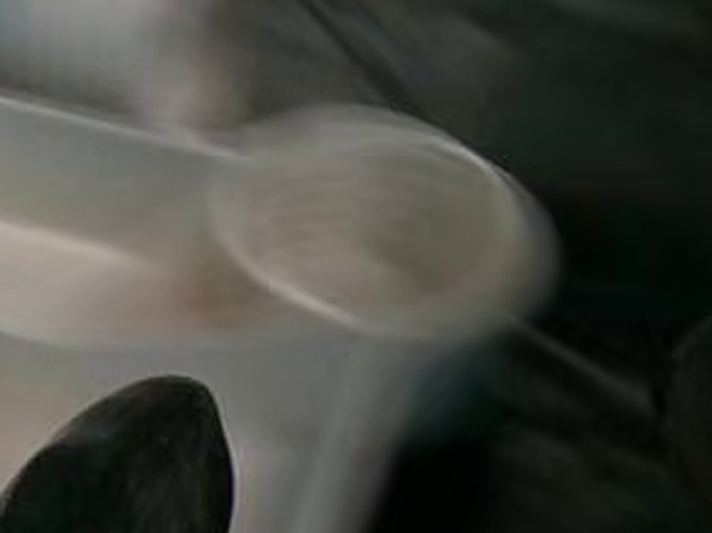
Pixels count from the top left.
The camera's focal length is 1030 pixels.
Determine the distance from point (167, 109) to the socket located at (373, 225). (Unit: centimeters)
5.7
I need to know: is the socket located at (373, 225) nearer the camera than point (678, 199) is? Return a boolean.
True
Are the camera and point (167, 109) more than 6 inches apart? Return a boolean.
True
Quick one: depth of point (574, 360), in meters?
0.223
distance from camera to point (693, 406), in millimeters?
97
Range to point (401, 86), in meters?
0.271
